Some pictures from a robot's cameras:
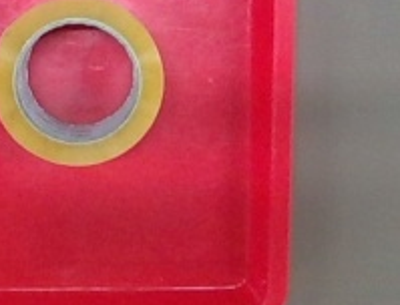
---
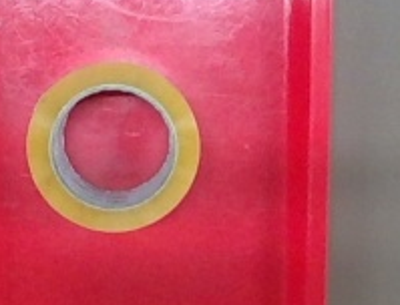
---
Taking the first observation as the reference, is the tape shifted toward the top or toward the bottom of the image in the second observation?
toward the bottom
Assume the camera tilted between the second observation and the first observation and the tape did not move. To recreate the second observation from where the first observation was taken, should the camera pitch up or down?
up
